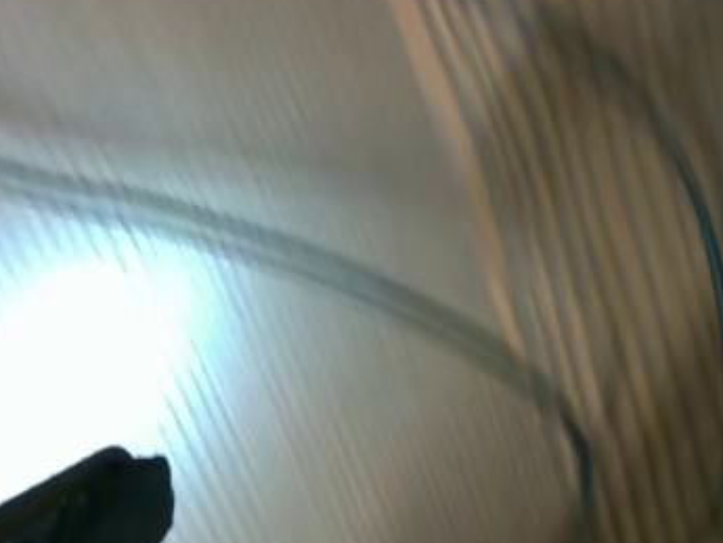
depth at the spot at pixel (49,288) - 247 millimeters.
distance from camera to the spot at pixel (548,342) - 245 millimeters.
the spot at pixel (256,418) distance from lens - 254 millimeters.
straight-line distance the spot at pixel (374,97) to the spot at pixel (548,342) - 108 millimeters.
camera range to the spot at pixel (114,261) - 244 millimeters.
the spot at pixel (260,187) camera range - 238 millimeters.
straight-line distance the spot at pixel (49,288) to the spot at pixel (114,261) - 24 millimeters.
